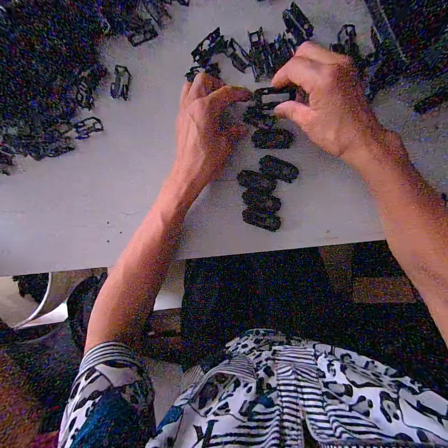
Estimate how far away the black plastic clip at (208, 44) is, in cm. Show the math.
Edge pixels: (193, 60), (224, 36)
Physical size ≈ 5.1 cm
Apparent size = √((224 - 193)² + (60 - 36)²) = 39 px
Focal length ≈ 230 px
Depth = focal length × physical size / apparent size = 230 × 5.1 / 39 = 30.1 cm
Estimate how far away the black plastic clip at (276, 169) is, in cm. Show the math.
Edge pixels: (259, 161), (297, 176)
Physical size ≈ 5.3 cm
Apparent size = √((297 - 259)² + (176 - 161)²) = 41 px
Depth = focal length × physical size / apparent size = 230 × 5.3 / 41 = 29.7 cm
